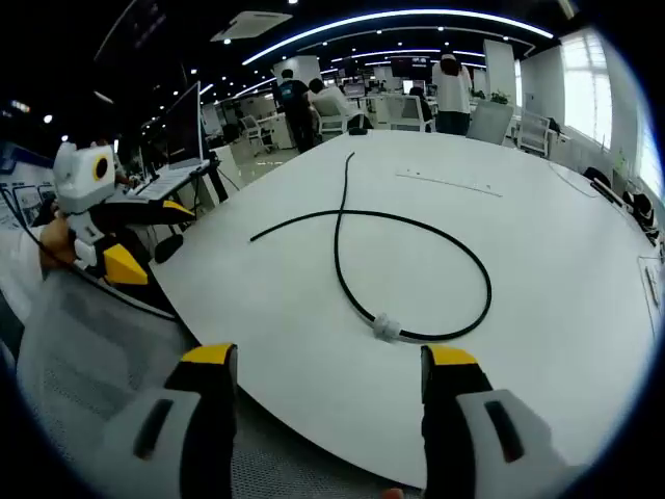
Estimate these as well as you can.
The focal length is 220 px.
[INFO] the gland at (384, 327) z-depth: 0.23 m.
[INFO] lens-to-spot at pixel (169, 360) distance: 0.19 m.
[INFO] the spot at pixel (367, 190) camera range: 0.44 m.
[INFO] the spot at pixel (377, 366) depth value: 0.20 m.
